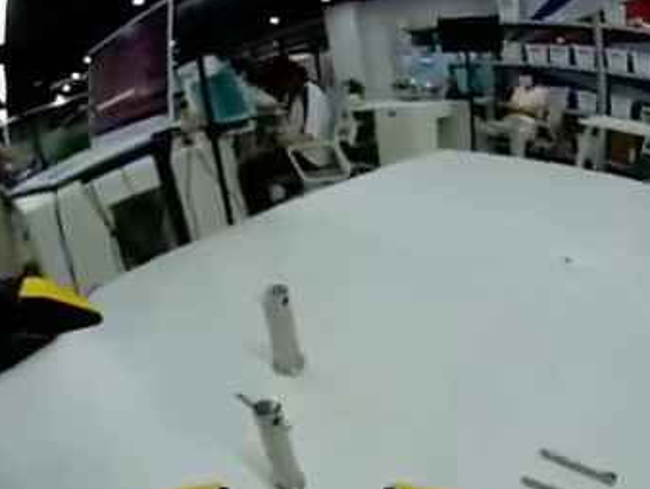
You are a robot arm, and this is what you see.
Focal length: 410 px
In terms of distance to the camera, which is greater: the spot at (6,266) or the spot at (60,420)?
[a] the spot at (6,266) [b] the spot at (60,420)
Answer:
[a]
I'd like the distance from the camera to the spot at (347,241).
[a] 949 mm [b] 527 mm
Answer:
[b]
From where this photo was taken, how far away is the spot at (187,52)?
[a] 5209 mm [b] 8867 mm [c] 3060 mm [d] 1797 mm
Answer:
[d]
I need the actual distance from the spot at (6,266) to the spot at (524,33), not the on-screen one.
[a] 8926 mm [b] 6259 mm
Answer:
[b]
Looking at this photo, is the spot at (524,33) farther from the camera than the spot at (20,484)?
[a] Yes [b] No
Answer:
[a]
